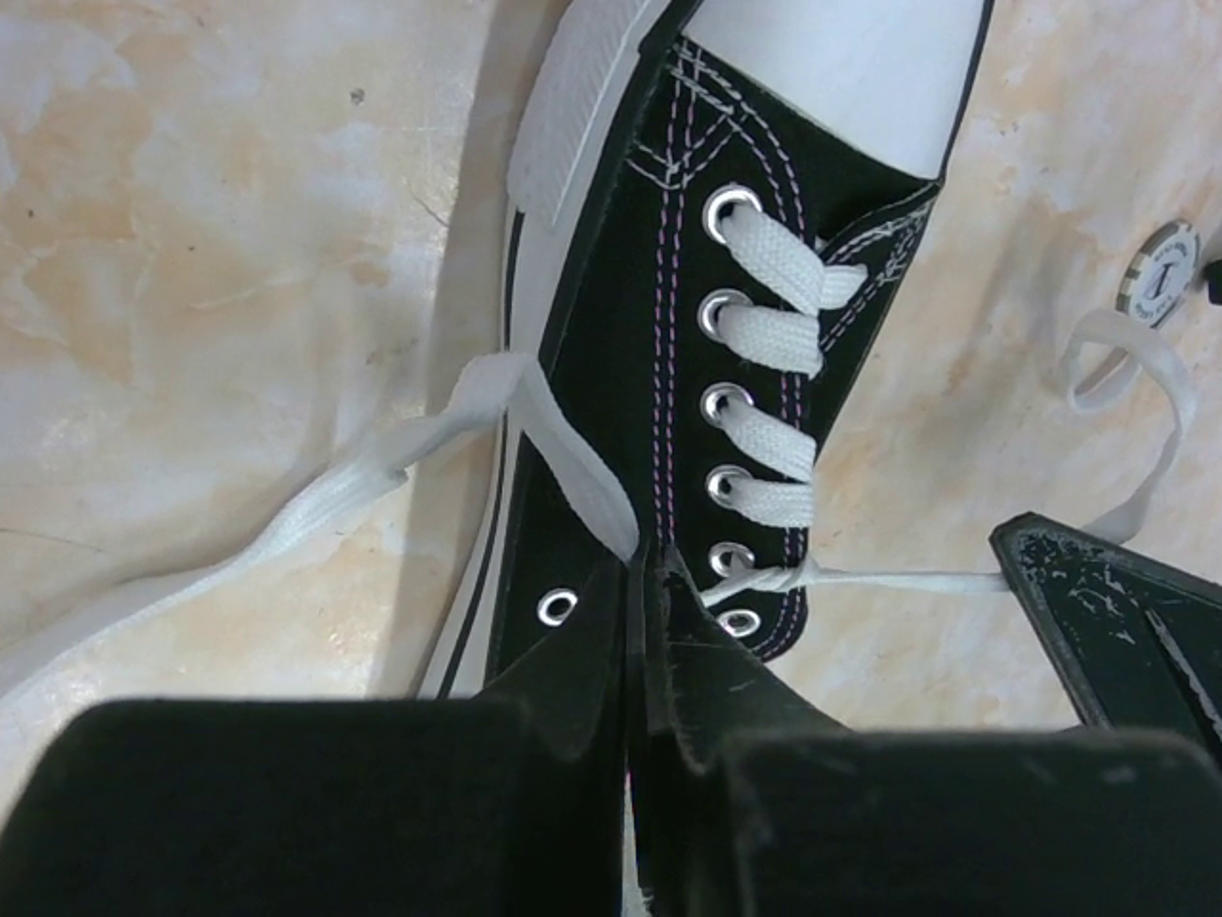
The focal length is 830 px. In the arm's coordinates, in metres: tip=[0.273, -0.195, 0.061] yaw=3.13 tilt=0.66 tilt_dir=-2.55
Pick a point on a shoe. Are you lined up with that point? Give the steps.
Shoe: at (743, 123)
Going straight down, the gripper lands at: (527, 455)
Offset right in the picture ≈ 0.021 m
Offset up in the picture ≈ 0.073 m
Picture right, in the arm's axes = (cos(yaw), sin(yaw)) = (cos(3.13), sin(3.13)) = (-1.000, 0.012)
Picture up, in the arm's axes = (-sin(yaw), cos(yaw)) = (-0.012, -1.000)
Move = offset right × picture right + offset up × picture up = 0.021 × (-1.000, 0.012) + 0.073 × (-0.012, -1.000) = (-0.022, -0.073) m
Goal = tip + move = (0.273, -0.195) + (-0.022, -0.073) = (0.251, -0.268) m
Length of the move = √((-0.022)² + (-0.073)²) = 0.076 m
Lined up (within 0.02 m)? 0.076 ≥ 0.02, so no
